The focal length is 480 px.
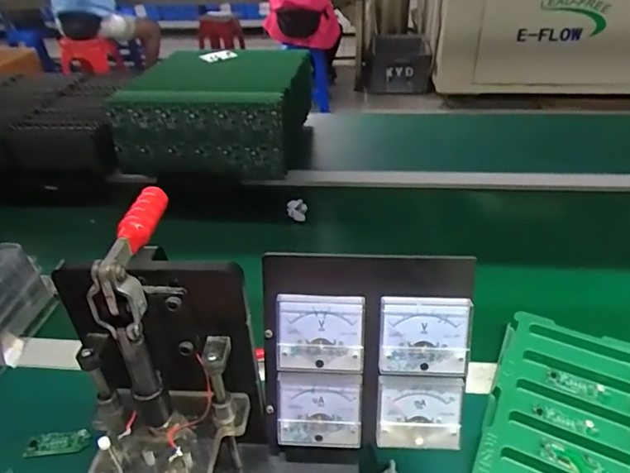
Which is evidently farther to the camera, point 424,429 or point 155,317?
point 424,429

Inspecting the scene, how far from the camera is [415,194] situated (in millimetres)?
869

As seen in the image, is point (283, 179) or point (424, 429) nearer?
point (424, 429)

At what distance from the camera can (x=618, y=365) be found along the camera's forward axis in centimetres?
50.4

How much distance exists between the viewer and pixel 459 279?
0.346 meters

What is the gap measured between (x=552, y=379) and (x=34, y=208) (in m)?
0.869

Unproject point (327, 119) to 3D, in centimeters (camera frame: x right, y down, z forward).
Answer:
(3.0, -27.7, 113.8)

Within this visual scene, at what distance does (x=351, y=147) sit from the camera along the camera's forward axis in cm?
100.7

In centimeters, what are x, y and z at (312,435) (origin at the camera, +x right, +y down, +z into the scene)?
(-0.2, 15.3, 37.0)

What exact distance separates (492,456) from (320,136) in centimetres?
75.3

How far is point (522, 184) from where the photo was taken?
33.60 inches

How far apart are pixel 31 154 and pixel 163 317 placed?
785 mm

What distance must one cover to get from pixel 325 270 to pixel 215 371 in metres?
0.103

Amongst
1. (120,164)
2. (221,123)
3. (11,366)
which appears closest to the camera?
(11,366)

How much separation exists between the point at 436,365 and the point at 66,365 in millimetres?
435

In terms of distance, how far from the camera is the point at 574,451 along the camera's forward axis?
0.439 m

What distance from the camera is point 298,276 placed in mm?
353

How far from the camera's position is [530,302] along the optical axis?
2.097 ft

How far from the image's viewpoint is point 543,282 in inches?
25.37

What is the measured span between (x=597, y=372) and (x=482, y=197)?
0.423 m

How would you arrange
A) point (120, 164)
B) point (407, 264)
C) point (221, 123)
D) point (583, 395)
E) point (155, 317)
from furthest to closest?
point (120, 164)
point (221, 123)
point (583, 395)
point (407, 264)
point (155, 317)

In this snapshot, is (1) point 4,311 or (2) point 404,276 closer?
(2) point 404,276

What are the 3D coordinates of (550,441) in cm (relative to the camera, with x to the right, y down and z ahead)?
(21.8, 19.0, 44.5)
